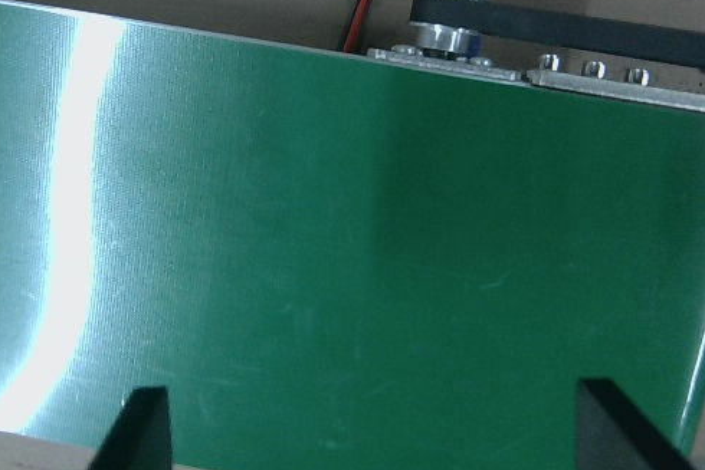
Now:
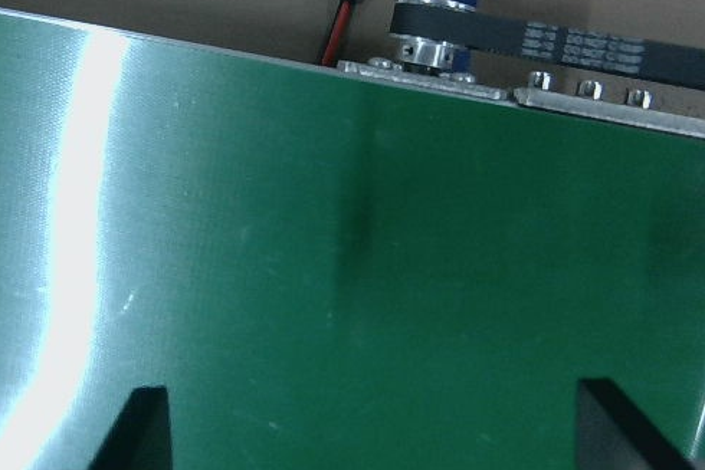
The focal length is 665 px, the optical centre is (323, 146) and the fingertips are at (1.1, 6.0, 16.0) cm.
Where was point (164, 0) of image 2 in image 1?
out of view
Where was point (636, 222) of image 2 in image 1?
[638, 187]
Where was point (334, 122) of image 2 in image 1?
[362, 104]
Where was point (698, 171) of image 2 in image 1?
[692, 140]
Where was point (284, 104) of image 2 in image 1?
[314, 88]
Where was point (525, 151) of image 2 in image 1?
[538, 126]
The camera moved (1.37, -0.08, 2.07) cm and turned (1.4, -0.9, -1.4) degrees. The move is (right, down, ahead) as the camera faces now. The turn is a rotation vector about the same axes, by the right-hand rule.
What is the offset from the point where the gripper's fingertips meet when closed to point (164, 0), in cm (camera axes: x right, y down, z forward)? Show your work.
In image 1: out of view, so can't triangulate
Depth ≈ 26.2 cm
Right of the camera = (x - centre x) * depth / focal length = (164 - 323) * 26.2 / 665 = -6.3 cm
Down from the camera = (y - centre y) * depth / focal length = (0 - 146) * 26.2 / 665 = -5.8 cm
From the fingertips = (right, down, depth) - fingertips = (-6.3, -5.8, 26.2) - (1.1, 6.0, 16.0) = (-7.4, -11.8, 10.2) cm
Between the fingers? no
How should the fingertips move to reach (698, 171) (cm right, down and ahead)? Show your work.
In image 1: (692, 140)
Lens distortion: small
Without the rotation = (692, 140) rotated by (-1.4, 0.9, 1.4) degrees = (706, 165)
Parallax in x = 706 - 698 = 8 px, too small to triangulate
Depth ≈ 18.4 cm
Right of the camera = (x - centre x) * depth / focal length = (698 - 323) * 18.4 / 665 = 10.4 cm
Down from the camera = (y - centre y) * depth / focal length = (171 - 146) * 18.4 / 665 = 0.7 cm
From the fingertips = (right, down, depth) - fingertips = (10.4, 0.7, 18.4) - (1.1, 6.0, 16.0) = (9.3, -5.3, 2.4) cm
Between the fingers? no
